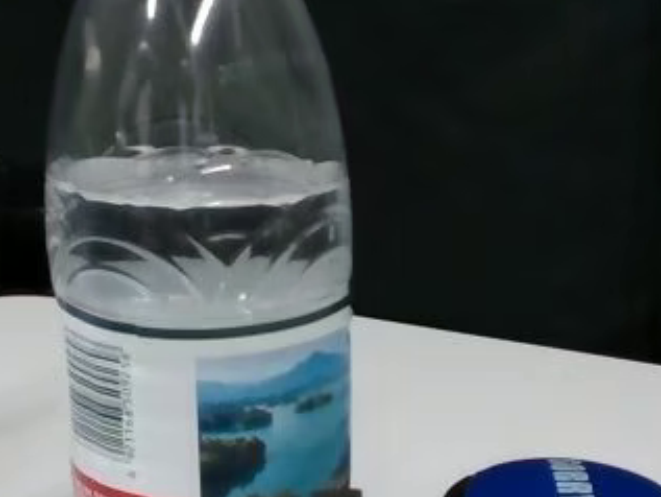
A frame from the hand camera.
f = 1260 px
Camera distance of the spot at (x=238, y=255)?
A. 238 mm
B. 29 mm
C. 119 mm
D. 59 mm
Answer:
A.
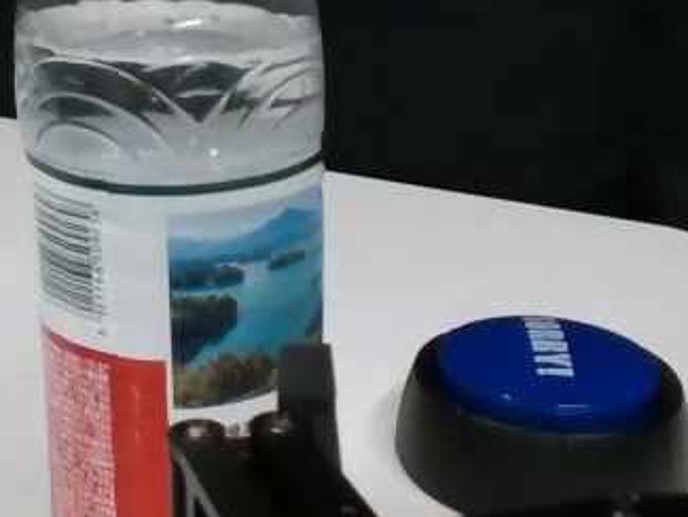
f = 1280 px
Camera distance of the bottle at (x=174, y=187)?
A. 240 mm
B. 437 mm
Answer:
A.
